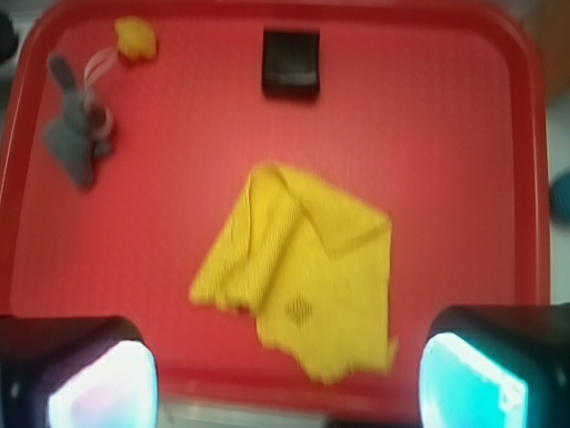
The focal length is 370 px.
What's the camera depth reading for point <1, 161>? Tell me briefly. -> 0.274 m from the camera.
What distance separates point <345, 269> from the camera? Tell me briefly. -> That's 0.269 m.
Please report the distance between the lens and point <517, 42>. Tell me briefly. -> I'd estimate 0.279 m.
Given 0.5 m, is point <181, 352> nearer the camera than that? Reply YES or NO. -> YES
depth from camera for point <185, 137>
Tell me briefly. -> 0.285 m.
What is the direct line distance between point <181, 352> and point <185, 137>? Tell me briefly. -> Best guess: 0.164 m.
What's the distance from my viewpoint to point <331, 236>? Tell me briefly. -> Approximately 0.269 m.
